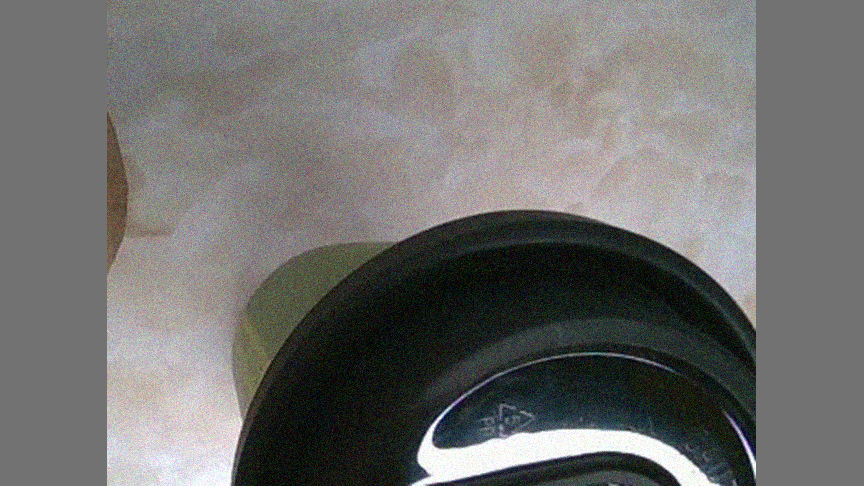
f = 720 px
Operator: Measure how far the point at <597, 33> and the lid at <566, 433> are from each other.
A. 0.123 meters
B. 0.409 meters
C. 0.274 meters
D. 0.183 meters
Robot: D.
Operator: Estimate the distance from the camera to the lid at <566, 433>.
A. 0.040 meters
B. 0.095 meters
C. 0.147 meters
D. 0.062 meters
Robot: B.
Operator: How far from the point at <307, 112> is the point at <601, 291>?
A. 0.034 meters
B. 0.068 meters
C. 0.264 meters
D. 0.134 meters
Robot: D.
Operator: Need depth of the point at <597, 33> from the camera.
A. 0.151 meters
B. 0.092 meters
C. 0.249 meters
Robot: C.
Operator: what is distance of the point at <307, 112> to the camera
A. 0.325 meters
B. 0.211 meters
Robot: B.
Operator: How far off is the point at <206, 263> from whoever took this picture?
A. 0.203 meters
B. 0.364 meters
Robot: A.
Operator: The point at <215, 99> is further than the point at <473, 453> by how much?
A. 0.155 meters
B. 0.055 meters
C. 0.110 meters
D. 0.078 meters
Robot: C.
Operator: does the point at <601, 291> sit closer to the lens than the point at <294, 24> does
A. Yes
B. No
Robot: A.
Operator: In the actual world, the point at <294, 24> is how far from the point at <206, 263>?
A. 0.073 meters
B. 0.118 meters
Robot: A.
